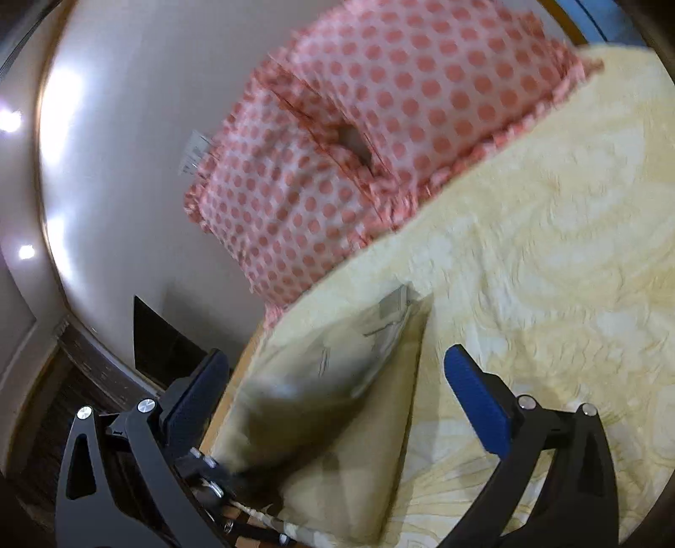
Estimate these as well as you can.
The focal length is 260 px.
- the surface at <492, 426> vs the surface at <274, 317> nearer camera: the surface at <492, 426>
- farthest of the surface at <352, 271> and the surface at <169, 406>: the surface at <352, 271>
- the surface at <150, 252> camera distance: 0.884 m
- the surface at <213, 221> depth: 0.643 m
